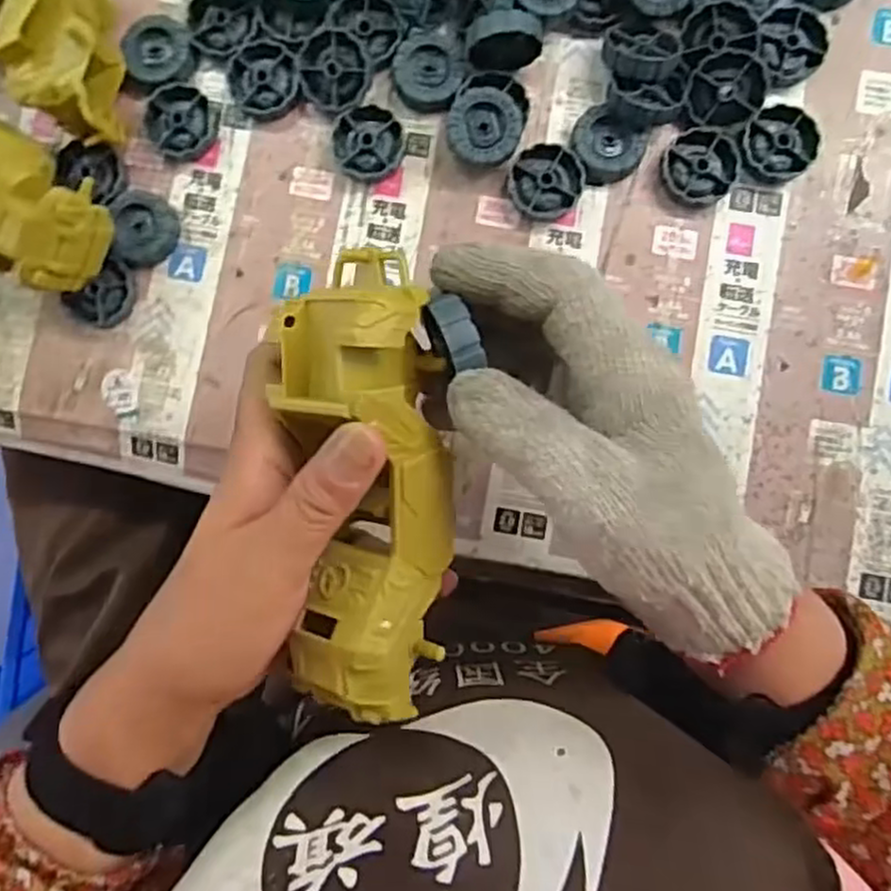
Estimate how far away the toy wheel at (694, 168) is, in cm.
38.6
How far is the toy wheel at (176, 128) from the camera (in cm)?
40.0
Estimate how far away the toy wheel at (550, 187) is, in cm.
38.8
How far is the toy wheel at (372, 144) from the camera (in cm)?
39.0
